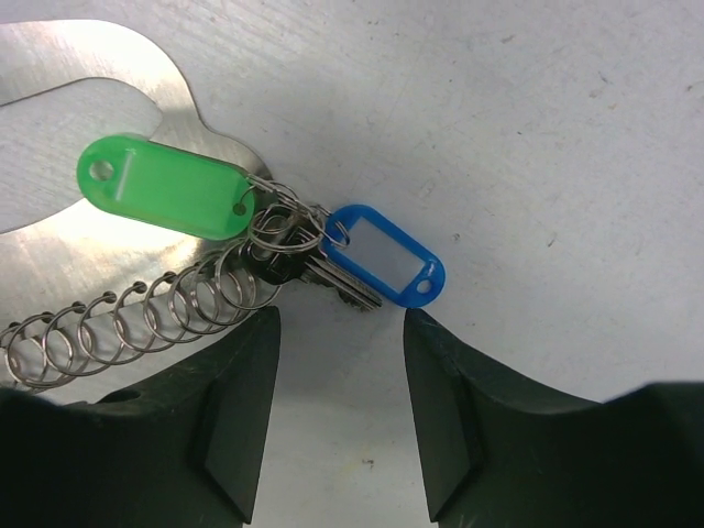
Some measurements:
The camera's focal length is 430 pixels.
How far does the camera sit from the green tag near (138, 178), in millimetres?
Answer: It's 121 millimetres away.
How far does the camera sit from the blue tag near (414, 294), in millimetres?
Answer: It's 154 millimetres away.
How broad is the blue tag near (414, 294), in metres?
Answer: That'd be about 0.022 metres.
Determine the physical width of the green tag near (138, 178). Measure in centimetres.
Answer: Around 2.2 centimetres across.
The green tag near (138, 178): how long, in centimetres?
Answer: It comes to about 4.9 centimetres.
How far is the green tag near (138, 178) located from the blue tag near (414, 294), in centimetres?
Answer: The distance is about 9.5 centimetres.
